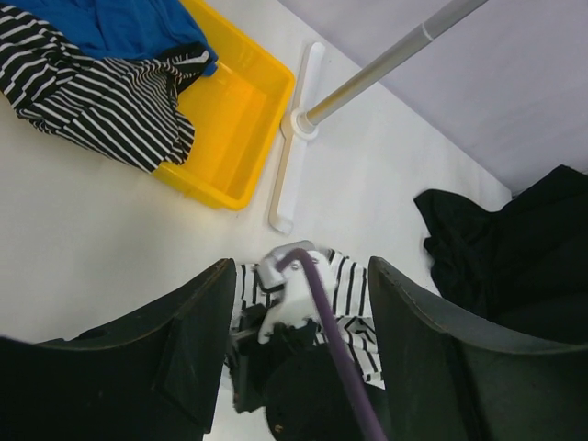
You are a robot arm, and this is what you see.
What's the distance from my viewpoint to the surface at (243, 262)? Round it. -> 48cm
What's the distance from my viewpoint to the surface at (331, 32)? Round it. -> 70cm
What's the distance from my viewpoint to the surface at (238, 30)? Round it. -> 50cm
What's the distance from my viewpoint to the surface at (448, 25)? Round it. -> 37cm
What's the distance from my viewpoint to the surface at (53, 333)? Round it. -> 34cm
